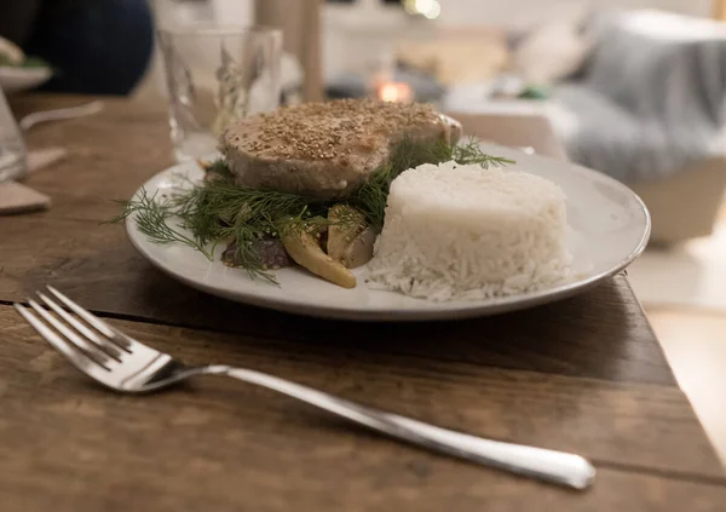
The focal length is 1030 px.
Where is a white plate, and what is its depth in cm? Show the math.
Location: (307, 293)
Edges: (155, 264), (649, 231)
Apparent size = sqrt((649 - 155)^2 + (264 - 231)^2) = 495 px
Physical size ≈ 22.0 cm
Distance = focal length * physical size / apparent size = 1030 * 22.0 / 495 = 45.8 cm
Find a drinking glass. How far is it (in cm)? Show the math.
Location: (217, 80)
Edges: (172, 147), (257, 27)
Apparent size = sqrt((257 - 172)^2 + (147 - 27)^2) = 147 px
Physical size ≈ 9.7 cm
Distance = focal length * physical size / apparent size = 1030 * 9.7 / 147 = 68.0 cm
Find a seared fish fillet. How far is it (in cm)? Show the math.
Location: (327, 143)
Edges: (228, 160), (457, 124)
Apparent size = sqrt((457 - 228)^2 + (160 - 124)^2) = 232 px
Physical size ≈ 11.5 cm
Distance = focal length * physical size / apparent size = 1030 * 11.5 / 232 = 51.1 cm
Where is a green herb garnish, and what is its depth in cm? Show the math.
Location: (270, 206)
Edges: (110, 220), (506, 159)
Apparent size = sqrt((506 - 110)^2 + (220 - 159)^2) = 401 px
Physical size ≈ 19.5 cm
Distance = focal length * physical size / apparent size = 1030 * 19.5 / 401 = 50.1 cm
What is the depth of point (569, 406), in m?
0.39
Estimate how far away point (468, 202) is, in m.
0.44
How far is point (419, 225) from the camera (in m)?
0.45
